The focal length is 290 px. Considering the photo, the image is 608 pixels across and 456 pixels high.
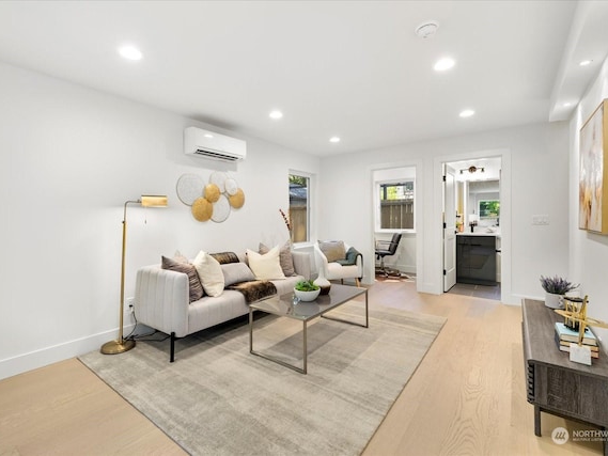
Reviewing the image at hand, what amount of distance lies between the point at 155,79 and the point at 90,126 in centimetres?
80

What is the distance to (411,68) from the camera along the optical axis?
250 cm

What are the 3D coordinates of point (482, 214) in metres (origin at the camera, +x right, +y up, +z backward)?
(4.35, 0.34, -7.30)

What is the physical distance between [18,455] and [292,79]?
318 centimetres

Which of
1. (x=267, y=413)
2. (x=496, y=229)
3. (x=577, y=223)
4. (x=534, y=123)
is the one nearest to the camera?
(x=267, y=413)

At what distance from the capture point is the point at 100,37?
1.98 m

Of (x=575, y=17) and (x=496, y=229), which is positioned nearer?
(x=575, y=17)

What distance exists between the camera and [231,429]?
5.63 ft

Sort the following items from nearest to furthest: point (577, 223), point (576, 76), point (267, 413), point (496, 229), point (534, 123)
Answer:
1. point (267, 413)
2. point (576, 76)
3. point (577, 223)
4. point (534, 123)
5. point (496, 229)

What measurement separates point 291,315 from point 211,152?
229 cm

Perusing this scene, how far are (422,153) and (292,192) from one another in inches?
93.2

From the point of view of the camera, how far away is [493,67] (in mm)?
2535

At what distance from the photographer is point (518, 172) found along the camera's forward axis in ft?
13.6

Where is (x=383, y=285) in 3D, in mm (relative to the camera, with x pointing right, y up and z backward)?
(1451, -1069, -5455)

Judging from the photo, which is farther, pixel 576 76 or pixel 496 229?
pixel 496 229

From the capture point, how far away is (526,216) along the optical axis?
4110mm

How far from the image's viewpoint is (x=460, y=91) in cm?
299

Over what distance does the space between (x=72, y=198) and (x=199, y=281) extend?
4.55 feet

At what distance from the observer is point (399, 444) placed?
1.64 metres

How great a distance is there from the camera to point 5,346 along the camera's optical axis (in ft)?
7.39

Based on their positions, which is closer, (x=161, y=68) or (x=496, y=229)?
(x=161, y=68)

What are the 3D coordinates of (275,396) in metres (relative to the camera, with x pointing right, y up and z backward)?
(-0.21, -1.18, -2.03)

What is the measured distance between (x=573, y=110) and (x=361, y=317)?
3.28 m
